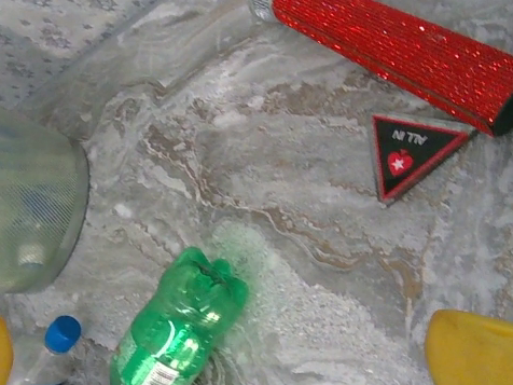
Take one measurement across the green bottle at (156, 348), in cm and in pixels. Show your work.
True size ≈ 5.8 cm
Edge pixels: (128, 330), (198, 375)
Size in pixels = √((198 − 128)² + (375 − 330)²) = 83 px
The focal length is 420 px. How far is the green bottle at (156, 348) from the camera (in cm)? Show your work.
Distance from the camera = focal length × true size ÷ size in pixels = 420 × 5.8 ÷ 83 = 29.3 cm
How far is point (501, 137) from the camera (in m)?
0.23
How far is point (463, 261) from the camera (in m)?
0.22
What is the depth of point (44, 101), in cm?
67.4
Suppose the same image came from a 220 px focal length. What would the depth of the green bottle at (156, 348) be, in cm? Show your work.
Distance from the camera = focal length × true size ÷ size in pixels = 220 × 5.8 ÷ 83 = 15.4 cm
